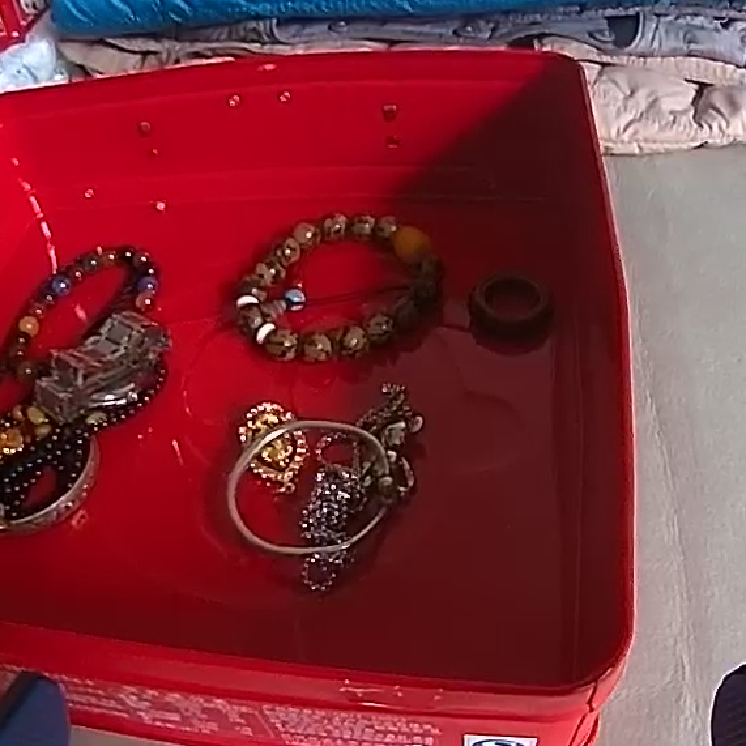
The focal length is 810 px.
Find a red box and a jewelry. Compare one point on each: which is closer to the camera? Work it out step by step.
Red box: pixel (472, 648), depth ≈ 20.3 cm
Jewelry: pixel (261, 301), depth ≈ 28.0 cm
Depths: 20.3 < 28.0
Answer: red box
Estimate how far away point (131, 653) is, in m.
0.140
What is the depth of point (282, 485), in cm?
23.7
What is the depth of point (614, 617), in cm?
14.2
